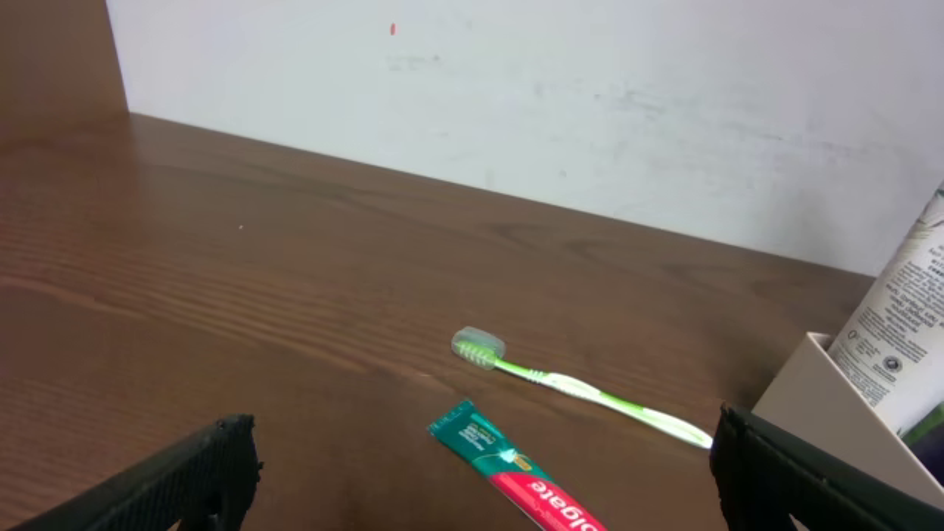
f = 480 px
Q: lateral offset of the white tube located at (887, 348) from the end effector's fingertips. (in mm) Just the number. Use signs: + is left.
-212

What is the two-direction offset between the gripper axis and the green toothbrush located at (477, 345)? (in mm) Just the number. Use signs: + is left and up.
(-2, -136)

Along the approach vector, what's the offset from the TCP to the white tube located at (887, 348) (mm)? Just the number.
130

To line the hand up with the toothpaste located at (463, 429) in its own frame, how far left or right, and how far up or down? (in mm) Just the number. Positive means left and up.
(6, -145)

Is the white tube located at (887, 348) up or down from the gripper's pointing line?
down

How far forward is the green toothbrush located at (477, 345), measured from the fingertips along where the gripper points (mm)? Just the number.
222

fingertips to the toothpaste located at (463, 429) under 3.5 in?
No.

